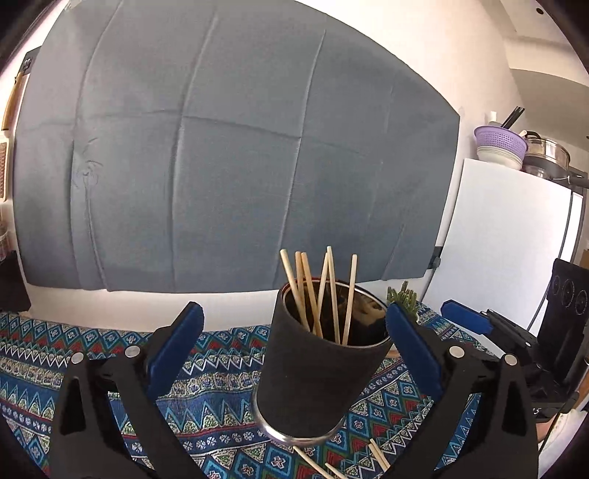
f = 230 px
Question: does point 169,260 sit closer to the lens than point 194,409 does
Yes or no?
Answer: no

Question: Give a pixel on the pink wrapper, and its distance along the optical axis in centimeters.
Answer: This image doesn't seem to have a pink wrapper in it.

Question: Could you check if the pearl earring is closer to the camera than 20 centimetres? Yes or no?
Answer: The camera can't see the pearl earring from here.

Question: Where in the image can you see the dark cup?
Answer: 317,372

